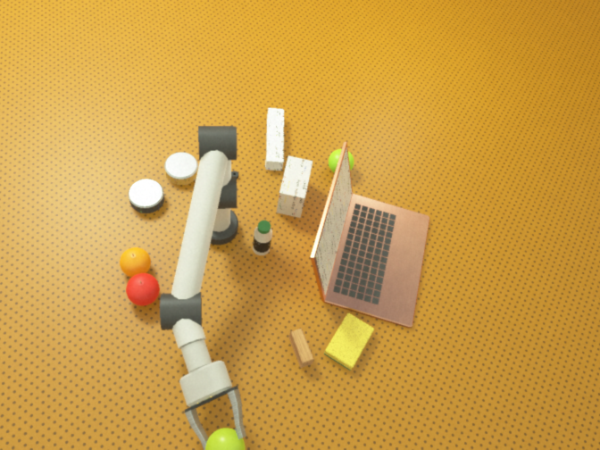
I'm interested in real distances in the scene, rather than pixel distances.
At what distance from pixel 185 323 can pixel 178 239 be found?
0.309 m

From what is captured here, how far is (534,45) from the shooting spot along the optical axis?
6.115 ft

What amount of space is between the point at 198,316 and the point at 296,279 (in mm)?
308

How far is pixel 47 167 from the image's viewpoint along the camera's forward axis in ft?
4.495

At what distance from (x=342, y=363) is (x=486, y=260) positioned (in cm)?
48.6

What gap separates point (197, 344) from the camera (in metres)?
1.051

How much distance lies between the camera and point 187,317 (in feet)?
3.479

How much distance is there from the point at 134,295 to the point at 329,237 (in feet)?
1.461

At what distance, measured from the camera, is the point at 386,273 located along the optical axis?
52.16 inches

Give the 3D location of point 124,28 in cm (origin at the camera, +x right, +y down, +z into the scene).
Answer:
(-53.8, -60.4, 165.6)

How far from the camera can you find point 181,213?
53.19 inches

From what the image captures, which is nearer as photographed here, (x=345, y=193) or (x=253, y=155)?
(x=345, y=193)

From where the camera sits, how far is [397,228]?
4.582ft

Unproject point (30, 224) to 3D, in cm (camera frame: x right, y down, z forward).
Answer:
(-64.1, -0.1, 128.4)

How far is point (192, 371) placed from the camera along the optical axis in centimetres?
104.0

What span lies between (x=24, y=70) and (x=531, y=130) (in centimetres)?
149.9

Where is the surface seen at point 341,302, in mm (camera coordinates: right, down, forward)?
(98, 182, 1271)

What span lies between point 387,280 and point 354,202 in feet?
0.766

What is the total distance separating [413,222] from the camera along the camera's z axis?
1.411m

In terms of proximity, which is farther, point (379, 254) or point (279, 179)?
point (279, 179)

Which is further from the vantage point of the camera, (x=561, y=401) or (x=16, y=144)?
(x=16, y=144)
